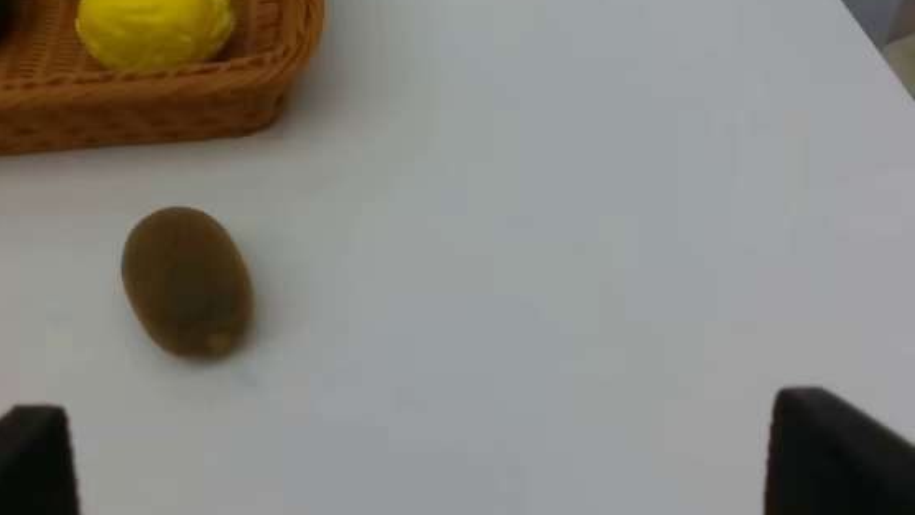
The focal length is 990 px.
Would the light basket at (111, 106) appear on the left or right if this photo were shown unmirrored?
Left
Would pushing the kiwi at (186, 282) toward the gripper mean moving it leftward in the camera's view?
No
